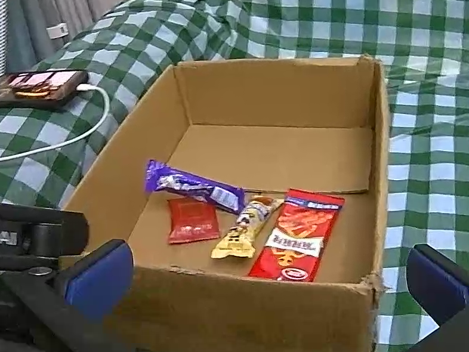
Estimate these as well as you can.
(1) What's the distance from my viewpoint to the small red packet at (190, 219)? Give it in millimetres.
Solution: about 468 mm
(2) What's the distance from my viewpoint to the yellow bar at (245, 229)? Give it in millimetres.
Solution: about 417 mm
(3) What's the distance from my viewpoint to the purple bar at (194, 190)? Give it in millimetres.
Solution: about 474 mm
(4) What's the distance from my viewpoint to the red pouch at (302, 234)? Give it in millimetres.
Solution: about 431 mm
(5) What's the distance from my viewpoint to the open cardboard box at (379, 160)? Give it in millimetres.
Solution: about 380 mm
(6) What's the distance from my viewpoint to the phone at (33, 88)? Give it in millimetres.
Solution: about 497 mm
